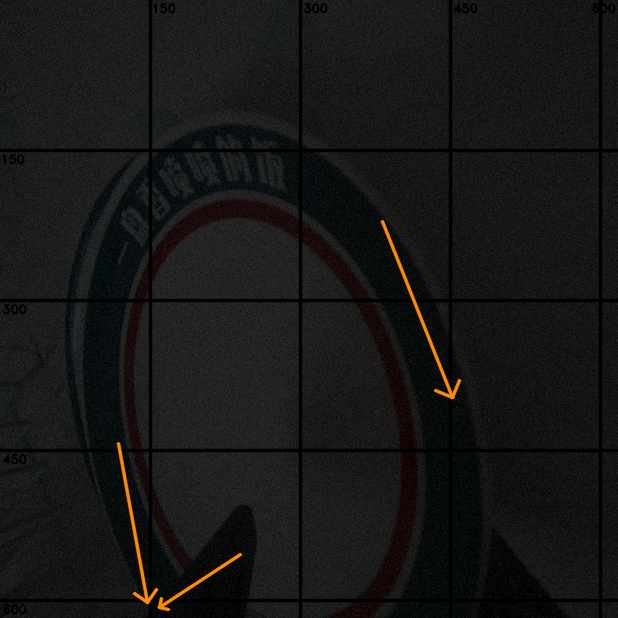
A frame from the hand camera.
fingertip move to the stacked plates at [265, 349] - 0.028m left; 0.030m up; 0.038m forward.
